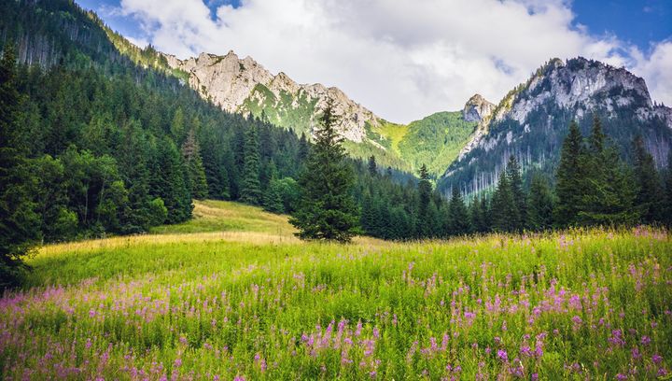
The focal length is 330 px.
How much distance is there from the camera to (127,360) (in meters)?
4.34

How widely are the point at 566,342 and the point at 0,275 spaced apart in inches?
621

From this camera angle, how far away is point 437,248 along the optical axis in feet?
27.8

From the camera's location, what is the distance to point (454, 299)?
16.9 feet

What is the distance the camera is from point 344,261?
26.3 ft

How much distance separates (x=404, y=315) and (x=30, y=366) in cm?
495

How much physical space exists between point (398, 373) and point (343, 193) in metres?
19.6

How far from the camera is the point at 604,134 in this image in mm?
37094

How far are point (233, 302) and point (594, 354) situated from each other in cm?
557

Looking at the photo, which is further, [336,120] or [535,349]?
[336,120]

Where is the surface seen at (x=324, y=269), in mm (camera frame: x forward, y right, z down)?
(7578, -264, 1787)

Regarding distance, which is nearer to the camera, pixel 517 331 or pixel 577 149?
pixel 517 331

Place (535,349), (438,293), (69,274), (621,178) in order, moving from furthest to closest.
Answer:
1. (621,178)
2. (69,274)
3. (438,293)
4. (535,349)

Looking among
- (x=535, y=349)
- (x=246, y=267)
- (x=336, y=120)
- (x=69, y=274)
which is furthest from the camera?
(x=336, y=120)

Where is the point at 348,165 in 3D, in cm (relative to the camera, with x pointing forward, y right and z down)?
(2278, 86, -168)

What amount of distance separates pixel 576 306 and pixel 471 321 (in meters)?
1.38

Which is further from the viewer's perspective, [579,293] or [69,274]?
[69,274]

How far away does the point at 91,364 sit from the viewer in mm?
4168

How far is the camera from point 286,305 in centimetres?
601

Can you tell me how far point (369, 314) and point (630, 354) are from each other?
3049mm

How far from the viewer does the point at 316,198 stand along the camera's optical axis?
24.1 m

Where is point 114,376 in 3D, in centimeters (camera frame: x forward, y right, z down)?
(383, -254, 213)

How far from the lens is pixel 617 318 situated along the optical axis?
3975mm
